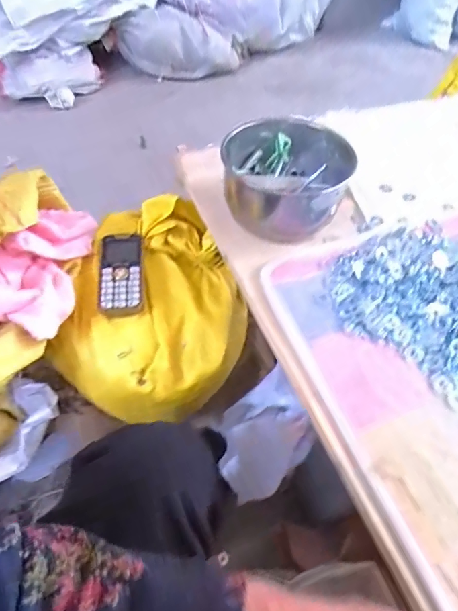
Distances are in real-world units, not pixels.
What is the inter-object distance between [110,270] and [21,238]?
0.378 ft

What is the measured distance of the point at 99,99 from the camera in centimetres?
181.6

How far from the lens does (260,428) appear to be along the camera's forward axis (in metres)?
0.685

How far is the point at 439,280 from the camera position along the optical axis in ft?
1.582

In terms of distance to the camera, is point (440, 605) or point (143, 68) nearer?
point (440, 605)

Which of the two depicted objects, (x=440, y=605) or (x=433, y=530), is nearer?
(x=440, y=605)

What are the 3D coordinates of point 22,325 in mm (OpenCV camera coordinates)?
(-243, 23, 496)

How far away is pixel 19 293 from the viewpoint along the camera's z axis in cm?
48.9

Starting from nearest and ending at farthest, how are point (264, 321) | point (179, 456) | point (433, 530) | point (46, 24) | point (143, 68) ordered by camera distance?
point (433, 530), point (179, 456), point (264, 321), point (46, 24), point (143, 68)

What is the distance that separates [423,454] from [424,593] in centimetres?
10.9

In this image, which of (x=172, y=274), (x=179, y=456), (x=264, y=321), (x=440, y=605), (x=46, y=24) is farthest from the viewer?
(x=46, y=24)

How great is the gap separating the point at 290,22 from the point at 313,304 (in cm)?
228.9

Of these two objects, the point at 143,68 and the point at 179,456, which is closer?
the point at 179,456

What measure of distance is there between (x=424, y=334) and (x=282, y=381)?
22.1cm

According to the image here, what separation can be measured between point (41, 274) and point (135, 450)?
0.266 m

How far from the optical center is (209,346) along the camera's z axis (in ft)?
1.778

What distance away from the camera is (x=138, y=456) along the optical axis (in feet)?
1.304

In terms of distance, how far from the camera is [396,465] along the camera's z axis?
0.375 m

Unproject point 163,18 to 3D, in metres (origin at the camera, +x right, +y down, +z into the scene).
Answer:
(-0.262, -1.151, 1.686)

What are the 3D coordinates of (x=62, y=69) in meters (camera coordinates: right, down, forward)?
(-0.665, -0.945, 1.685)

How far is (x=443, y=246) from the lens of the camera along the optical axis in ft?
1.760

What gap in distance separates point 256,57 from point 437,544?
7.531 ft

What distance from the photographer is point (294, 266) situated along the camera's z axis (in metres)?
0.514
